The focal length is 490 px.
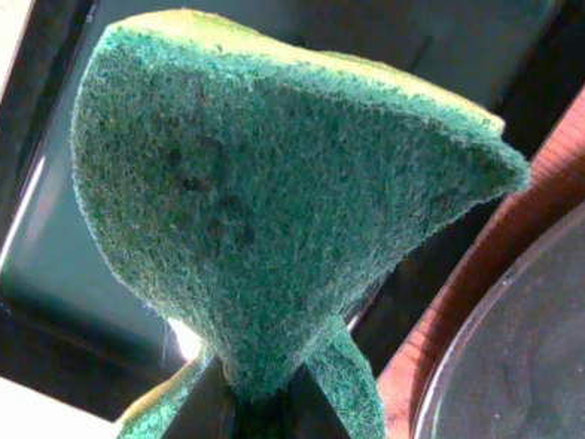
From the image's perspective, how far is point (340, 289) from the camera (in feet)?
0.262

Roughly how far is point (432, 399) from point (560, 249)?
95 mm

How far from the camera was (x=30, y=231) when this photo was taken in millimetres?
222

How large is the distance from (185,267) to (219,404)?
2.2cm

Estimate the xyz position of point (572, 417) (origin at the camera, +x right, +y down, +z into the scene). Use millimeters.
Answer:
(150, 107, 273)

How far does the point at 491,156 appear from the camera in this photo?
0.243ft

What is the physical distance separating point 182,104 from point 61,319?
0.209 m

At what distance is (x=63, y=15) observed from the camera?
17.6 cm

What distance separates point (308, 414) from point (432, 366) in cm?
21.2

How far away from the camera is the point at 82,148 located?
7.6 cm

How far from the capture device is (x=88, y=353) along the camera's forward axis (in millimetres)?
240

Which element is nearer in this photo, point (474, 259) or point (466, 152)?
point (466, 152)

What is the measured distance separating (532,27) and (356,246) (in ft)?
0.588

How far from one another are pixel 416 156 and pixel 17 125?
17.2 centimetres

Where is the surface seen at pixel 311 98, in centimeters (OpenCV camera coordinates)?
(0.3, -1.7, 6.8)

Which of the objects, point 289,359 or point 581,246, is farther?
point 581,246

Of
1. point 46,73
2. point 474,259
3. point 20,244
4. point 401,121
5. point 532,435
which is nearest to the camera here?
point 401,121

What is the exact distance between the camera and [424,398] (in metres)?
0.247

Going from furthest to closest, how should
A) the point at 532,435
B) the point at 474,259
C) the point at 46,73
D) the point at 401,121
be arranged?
the point at 532,435
the point at 474,259
the point at 46,73
the point at 401,121

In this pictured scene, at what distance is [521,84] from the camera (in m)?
0.210

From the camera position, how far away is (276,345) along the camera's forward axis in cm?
8.1

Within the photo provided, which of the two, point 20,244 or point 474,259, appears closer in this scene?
point 20,244

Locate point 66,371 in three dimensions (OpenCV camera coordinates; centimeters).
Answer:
(-10.8, 7.2, 22.3)
